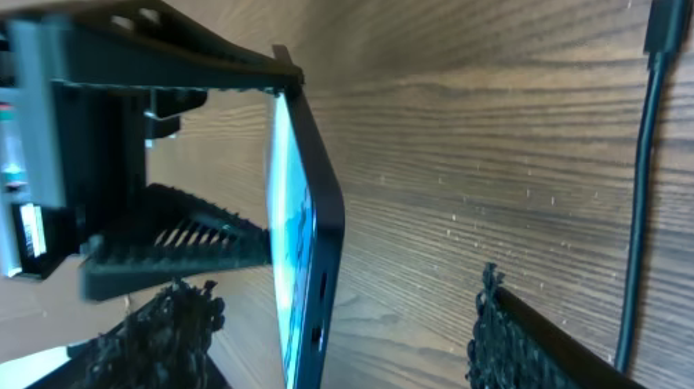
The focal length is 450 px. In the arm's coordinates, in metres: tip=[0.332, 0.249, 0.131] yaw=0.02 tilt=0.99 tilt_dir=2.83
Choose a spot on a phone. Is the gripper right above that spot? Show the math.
Phone: at (305, 203)
Going straight down, the gripper lands at: (638, 204)
Offset right in the picture ≈ -0.025 m
Offset up in the picture ≈ 0.015 m
Picture right, in the arm's axes = (cos(yaw), sin(yaw)) = (cos(0.02), sin(0.02)) = (1.000, 0.020)
Picture up, in the arm's axes = (-sin(yaw), cos(yaw)) = (-0.020, 1.000)
Move = offset right * picture right + offset up * picture up = -0.025 * (1.000, 0.020) + 0.015 * (-0.020, 1.000) = (-0.025, 0.014) m
Goal = tip + move = (0.332, 0.249) + (-0.025, 0.014) = (0.307, 0.263) m
Length of the move = sqrt((-0.025)^2 + 0.014^2) = 0.029 m
Lined up (within 0.02 m)? 0.029 >= 0.02, so no
